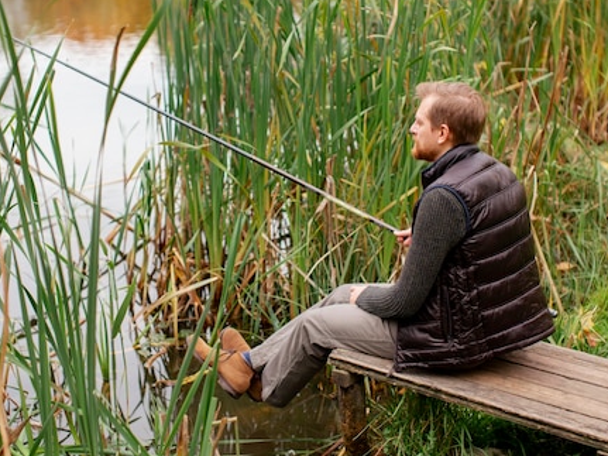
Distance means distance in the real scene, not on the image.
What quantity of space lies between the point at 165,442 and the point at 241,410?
5.62 feet

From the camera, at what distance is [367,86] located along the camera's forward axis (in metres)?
4.15

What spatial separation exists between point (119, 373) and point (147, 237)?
21.9 inches

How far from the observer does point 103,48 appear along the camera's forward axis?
29.0 ft

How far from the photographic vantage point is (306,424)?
13.3 feet

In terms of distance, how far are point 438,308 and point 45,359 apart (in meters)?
1.41

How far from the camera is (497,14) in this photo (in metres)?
5.72

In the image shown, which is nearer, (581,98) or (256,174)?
(256,174)

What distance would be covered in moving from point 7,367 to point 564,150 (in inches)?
120

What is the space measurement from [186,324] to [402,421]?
4.72 ft

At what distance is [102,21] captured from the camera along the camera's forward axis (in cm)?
949

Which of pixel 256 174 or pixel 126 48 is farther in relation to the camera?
pixel 126 48

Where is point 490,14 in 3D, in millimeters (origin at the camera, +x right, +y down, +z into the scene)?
(887, -1015, 5362)

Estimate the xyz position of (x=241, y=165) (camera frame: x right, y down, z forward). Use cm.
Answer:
(-23, -23, 423)

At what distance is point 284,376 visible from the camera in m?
3.58

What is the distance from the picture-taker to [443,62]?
440cm

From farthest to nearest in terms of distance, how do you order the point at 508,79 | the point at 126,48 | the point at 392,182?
1. the point at 126,48
2. the point at 508,79
3. the point at 392,182

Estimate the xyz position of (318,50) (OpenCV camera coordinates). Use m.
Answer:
(0.05, -0.63, 4.00)

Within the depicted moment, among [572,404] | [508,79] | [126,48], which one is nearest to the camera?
[572,404]

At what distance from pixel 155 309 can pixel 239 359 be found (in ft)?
3.65

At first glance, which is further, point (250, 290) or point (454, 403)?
point (250, 290)

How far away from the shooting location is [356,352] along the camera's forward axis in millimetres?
3431

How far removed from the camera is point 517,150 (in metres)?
4.21
